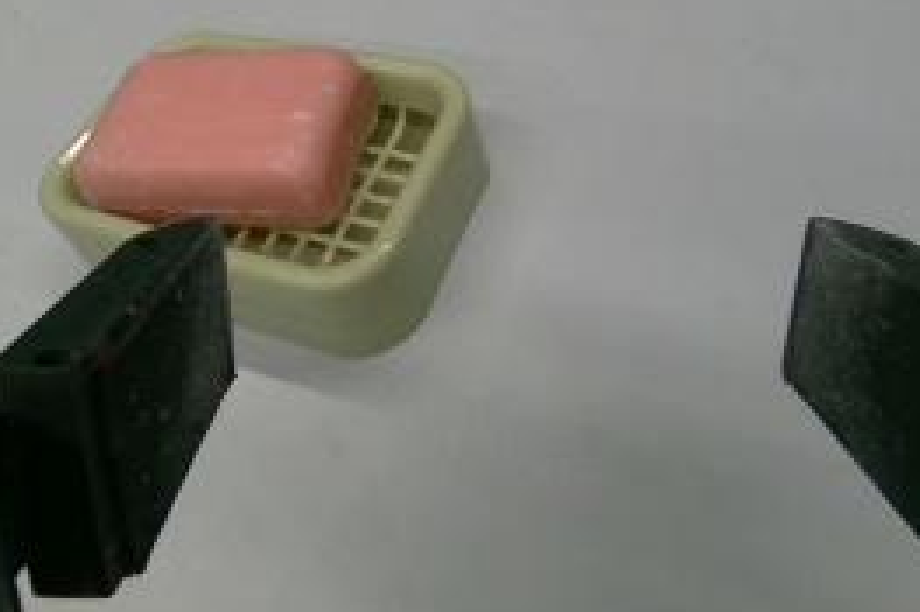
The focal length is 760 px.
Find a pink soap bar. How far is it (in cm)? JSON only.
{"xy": [229, 131], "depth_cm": 21.0}
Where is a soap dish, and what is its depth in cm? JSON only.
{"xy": [337, 281], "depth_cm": 18.8}
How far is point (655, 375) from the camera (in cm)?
19.4
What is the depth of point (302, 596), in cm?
17.7
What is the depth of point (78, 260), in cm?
25.3
